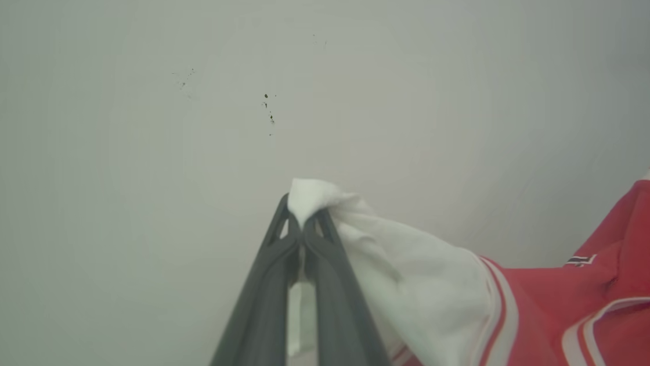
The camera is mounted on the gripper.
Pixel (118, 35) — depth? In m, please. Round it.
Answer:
0.29
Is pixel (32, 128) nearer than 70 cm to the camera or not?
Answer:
Yes
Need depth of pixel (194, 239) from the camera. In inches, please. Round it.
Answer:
13
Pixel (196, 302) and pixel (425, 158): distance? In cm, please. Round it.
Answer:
35
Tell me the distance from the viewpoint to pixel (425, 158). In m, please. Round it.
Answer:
0.39
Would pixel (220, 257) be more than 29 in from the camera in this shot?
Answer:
No
